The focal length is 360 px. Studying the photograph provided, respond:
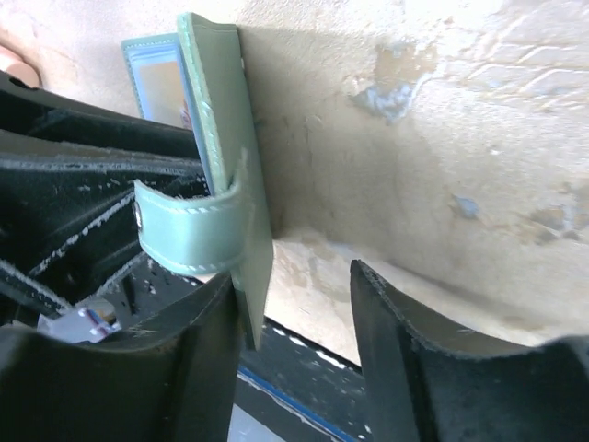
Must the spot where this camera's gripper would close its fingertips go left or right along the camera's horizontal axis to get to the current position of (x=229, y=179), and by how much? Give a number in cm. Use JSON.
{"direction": "left", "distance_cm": 2.0}

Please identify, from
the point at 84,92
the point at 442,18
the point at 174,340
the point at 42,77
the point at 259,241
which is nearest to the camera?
the point at 174,340

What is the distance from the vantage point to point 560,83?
0.10 metres

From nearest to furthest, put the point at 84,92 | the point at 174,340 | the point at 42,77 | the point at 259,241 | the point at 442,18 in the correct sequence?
the point at 174,340 → the point at 442,18 → the point at 259,241 → the point at 84,92 → the point at 42,77

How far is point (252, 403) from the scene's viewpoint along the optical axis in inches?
10.99

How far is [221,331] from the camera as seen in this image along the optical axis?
0.11 m

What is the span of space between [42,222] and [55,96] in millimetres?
55

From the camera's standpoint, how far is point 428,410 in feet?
0.21

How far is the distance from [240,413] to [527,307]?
253 millimetres

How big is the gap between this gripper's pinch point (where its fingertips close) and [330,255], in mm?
30

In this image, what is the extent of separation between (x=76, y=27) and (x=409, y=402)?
0.865ft

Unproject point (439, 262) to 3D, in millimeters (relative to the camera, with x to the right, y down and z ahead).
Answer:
(54, 14, 142)

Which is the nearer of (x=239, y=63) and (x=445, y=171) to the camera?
(x=445, y=171)

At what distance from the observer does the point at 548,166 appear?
107 mm

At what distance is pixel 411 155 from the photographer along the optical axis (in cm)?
13.0

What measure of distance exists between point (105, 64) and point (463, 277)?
229 millimetres

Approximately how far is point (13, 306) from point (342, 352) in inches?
5.96

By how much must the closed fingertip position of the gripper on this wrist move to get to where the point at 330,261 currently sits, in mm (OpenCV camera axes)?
(16, -1, 27)

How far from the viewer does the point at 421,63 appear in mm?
115

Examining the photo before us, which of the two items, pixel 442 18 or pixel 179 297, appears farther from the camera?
pixel 179 297

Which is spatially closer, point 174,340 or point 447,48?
point 174,340

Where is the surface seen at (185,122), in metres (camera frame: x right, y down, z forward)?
(-0.062, -0.055, 0.191)

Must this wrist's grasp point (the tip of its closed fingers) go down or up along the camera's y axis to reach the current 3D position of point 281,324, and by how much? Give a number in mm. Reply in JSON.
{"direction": "down", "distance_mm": 43}

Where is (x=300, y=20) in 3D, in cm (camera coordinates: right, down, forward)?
(0.0, -7.6, 13.3)

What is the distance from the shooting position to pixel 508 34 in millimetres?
99

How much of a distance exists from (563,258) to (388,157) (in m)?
0.07

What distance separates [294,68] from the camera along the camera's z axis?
0.14 m
